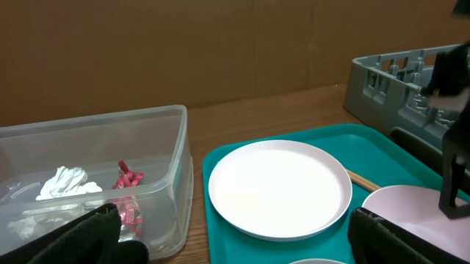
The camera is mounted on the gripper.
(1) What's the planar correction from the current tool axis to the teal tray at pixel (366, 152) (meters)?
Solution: Right by 0.211m / down by 0.126m.
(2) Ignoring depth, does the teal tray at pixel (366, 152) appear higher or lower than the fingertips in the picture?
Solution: Higher.
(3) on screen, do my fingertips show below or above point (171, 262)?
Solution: Above.
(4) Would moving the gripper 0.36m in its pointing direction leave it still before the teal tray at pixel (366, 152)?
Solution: No.
